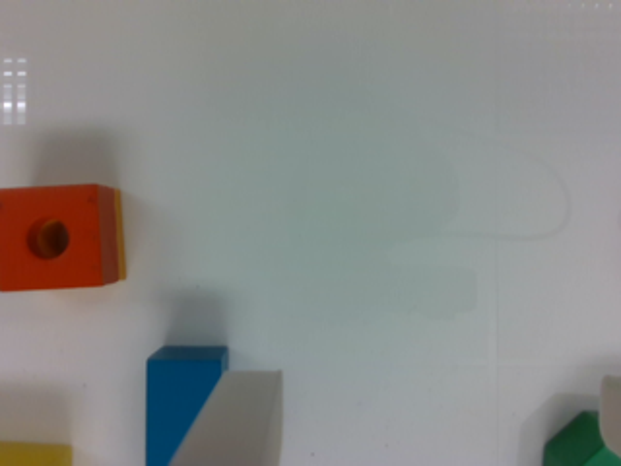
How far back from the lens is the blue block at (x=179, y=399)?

Estimated at 9.2 inches.

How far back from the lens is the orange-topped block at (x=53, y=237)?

Its depth is about 9.8 inches.

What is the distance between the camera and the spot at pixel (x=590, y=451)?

9.4 inches, roughly.

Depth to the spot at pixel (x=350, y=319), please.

Somewhere near 10.3 inches.

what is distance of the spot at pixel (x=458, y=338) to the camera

Looks like 10.3 inches.

